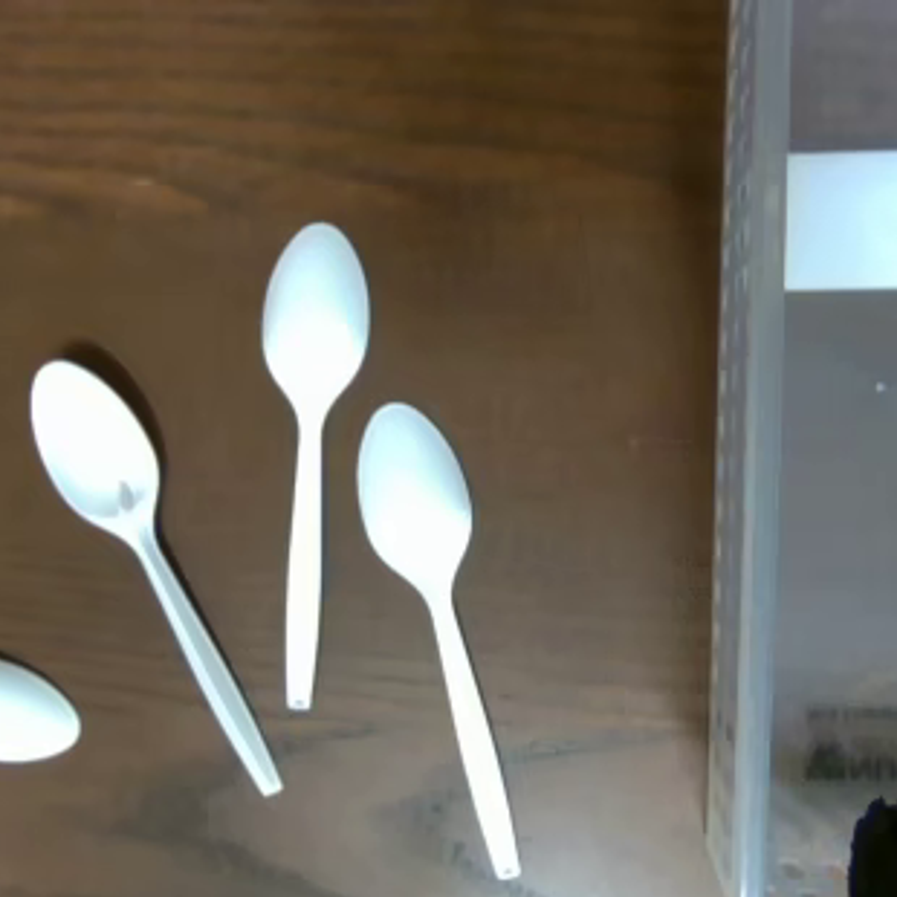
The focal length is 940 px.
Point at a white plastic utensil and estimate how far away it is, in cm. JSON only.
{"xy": [88, 429], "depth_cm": 32.4}
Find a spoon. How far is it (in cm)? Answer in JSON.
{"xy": [409, 478], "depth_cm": 32.4}
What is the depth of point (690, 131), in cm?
31.4
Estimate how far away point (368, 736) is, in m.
0.331
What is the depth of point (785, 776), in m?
0.316
